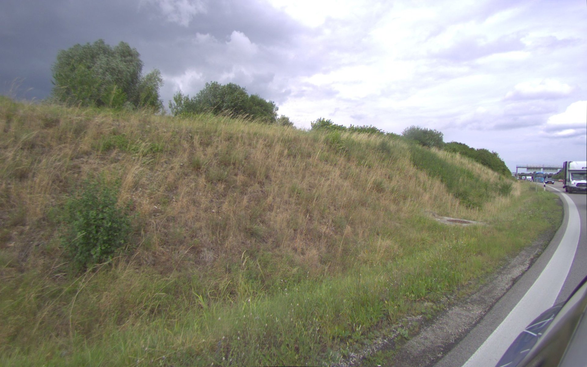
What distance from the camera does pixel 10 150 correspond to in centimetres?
562

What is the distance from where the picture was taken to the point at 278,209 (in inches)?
304

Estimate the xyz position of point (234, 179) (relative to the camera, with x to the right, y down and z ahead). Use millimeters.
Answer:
(-1442, -4, 8022)

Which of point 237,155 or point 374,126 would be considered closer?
point 237,155

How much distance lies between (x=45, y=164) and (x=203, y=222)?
313cm

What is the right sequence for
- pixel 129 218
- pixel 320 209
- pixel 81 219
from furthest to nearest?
pixel 320 209, pixel 129 218, pixel 81 219

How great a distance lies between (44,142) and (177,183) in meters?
2.69

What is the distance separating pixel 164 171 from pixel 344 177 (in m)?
6.98

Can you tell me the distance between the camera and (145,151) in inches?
290

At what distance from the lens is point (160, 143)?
25.2ft

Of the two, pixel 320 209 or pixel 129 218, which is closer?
pixel 129 218

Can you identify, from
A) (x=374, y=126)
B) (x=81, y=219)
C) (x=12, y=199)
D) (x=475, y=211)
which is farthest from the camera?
(x=374, y=126)

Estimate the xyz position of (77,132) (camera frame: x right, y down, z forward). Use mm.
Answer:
(-4868, -1047, 6978)

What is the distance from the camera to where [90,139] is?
22.4ft

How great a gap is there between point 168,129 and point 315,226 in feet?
16.1

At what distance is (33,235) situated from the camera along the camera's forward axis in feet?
15.1

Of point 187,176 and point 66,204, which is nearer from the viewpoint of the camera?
point 66,204

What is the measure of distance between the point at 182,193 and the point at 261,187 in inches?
91.6

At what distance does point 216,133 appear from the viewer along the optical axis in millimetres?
9944

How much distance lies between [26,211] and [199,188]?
310 cm

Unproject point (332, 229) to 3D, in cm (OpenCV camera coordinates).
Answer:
(117, 128, 822)

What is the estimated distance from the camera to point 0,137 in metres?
5.83

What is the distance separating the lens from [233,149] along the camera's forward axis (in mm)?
8914
